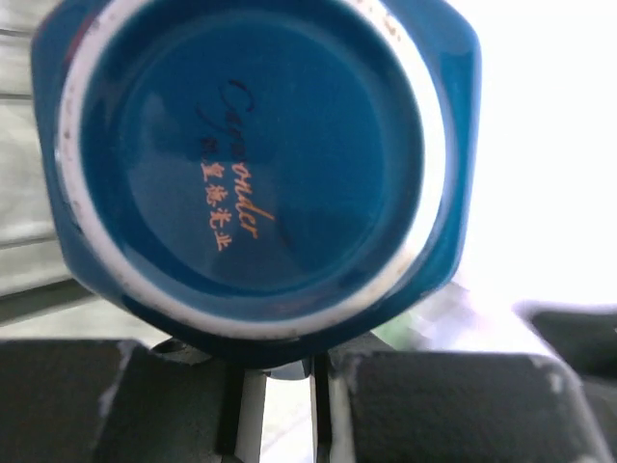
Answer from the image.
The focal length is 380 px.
Determine whether point (216, 332) is positioned farther from the camera than point (469, 422). Yes or no?
Answer:
yes
Find the depth of point (146, 289). No need to be exact. Tell me briefly.
Answer:
Around 7 cm.
Work out how far point (113, 185) is from the camera's viewpoint. No need to be exact. Tell me briefly.
Answer:
About 7 cm.
Need depth of point (234, 217) from the camera. No need to be exact. Answer in a sentence.
Answer:
Its depth is about 7 cm.
Depth estimate for point (191, 297), please. No need to be exact. Tell me briefly.
Answer:
About 7 cm.
Camera-to-point (198, 298) range? No need to be exact. Tell me briefly.
Answer:
7 cm.
